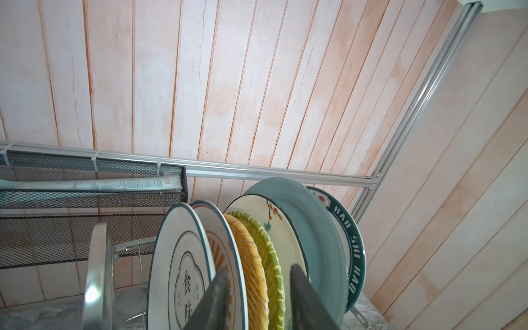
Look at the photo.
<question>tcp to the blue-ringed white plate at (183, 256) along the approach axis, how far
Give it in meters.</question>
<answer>About 0.079 meters</answer>
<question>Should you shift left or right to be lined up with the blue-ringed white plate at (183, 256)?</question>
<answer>Left</answer>
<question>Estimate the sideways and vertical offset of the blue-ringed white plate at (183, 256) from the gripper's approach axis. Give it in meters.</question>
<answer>Left 0.079 meters and down 0.079 meters</answer>
